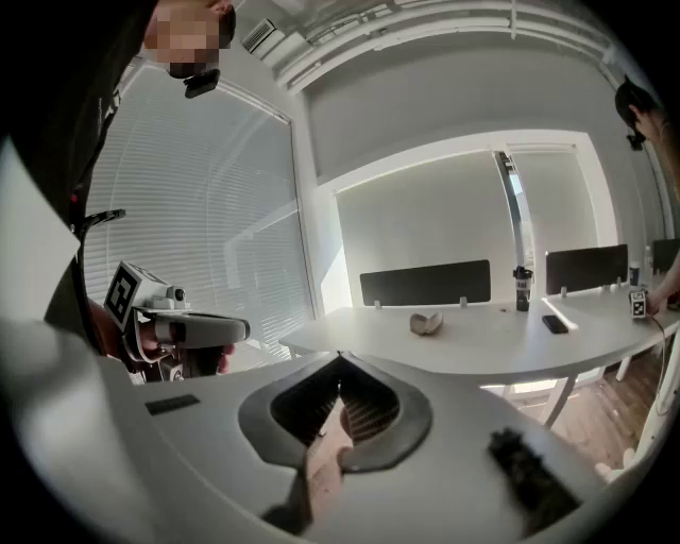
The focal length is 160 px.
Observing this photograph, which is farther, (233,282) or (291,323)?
(291,323)

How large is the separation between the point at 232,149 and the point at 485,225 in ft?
5.258

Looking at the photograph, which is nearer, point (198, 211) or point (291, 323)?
point (198, 211)

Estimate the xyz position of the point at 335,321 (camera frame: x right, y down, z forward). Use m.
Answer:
(-0.035, 0.318, 0.986)

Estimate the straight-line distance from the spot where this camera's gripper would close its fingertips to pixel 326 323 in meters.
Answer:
0.903

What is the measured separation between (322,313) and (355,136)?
1.400m

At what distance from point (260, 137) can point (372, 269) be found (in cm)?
125.0

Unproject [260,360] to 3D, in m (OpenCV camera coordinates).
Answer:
(-0.420, 0.471, 0.727)

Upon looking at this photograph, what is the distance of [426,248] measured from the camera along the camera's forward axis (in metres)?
1.028

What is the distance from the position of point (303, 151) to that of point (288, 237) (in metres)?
0.799

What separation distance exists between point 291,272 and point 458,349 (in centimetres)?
92.0

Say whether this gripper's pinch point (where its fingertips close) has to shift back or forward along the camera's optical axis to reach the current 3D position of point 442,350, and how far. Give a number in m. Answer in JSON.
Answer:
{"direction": "forward", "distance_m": 0.364}

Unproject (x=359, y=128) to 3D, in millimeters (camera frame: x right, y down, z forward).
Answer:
(149, -1135, 1014)

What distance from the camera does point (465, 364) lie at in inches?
14.30

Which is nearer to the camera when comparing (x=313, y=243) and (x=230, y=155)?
(x=230, y=155)

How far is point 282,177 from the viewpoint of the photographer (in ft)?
3.118

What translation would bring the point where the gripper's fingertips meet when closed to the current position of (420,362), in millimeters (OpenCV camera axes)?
(260, 239, 332)

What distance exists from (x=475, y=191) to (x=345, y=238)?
1.032m

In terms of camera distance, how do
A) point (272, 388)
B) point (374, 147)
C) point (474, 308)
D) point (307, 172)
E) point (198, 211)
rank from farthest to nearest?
point (307, 172) → point (374, 147) → point (474, 308) → point (198, 211) → point (272, 388)

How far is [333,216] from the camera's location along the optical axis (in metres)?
1.346

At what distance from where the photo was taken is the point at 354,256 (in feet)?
4.334

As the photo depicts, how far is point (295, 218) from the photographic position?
40.43 inches

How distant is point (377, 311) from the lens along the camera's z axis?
1.022 metres

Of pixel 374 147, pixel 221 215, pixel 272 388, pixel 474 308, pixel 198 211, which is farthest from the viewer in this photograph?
pixel 374 147

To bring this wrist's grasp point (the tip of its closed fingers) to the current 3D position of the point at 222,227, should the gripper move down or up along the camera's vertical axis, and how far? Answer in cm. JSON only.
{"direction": "up", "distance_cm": 26.1}

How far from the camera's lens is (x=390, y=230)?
1144 millimetres

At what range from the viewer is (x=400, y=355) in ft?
1.658
